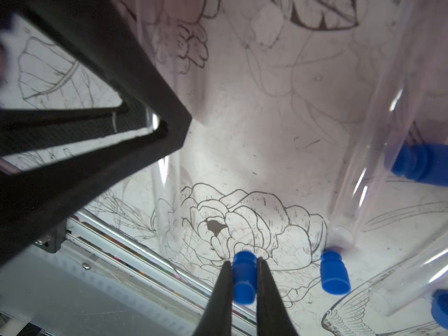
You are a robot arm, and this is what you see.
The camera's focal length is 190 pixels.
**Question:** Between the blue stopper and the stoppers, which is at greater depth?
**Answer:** the stoppers

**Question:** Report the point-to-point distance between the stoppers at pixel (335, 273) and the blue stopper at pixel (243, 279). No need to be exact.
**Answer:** 6 centimeters

